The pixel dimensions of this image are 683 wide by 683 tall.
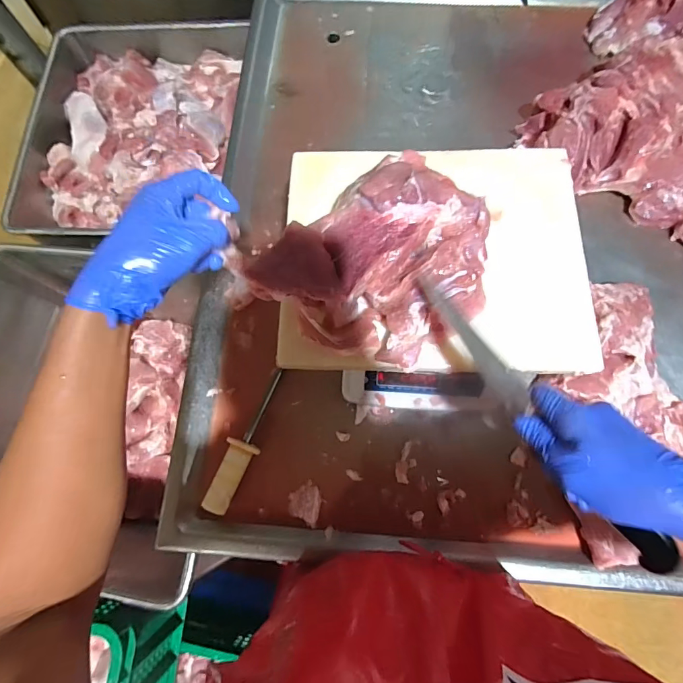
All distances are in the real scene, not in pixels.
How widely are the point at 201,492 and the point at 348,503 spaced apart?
0.22m

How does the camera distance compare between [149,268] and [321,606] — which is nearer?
[149,268]

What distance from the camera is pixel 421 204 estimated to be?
40.0 cm

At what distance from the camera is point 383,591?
0.34 m

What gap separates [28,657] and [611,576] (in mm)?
646

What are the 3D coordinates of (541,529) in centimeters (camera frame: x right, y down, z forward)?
(28.9, 27.3, 57.5)

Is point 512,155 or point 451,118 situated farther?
point 451,118

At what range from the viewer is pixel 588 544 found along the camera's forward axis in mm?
558

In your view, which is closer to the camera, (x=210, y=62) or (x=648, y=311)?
(x=648, y=311)

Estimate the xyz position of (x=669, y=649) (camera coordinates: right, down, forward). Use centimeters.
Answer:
(109.2, 102.7, 132.2)

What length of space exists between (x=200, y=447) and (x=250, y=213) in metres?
0.41

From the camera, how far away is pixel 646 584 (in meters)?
0.54

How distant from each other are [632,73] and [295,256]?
2.439ft

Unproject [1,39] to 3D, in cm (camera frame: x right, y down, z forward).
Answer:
(-117.0, -104.0, 136.6)

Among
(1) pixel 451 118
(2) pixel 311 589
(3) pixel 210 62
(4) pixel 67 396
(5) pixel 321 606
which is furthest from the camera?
(3) pixel 210 62

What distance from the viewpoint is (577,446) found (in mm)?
297

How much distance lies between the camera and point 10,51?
1416 mm

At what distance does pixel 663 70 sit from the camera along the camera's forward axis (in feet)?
2.29

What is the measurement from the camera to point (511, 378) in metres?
0.64

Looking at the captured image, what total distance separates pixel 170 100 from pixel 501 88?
79.7cm

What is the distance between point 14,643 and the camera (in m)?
0.23

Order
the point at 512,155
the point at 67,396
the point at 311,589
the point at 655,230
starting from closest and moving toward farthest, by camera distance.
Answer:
the point at 67,396 < the point at 311,589 < the point at 512,155 < the point at 655,230

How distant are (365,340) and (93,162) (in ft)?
3.34
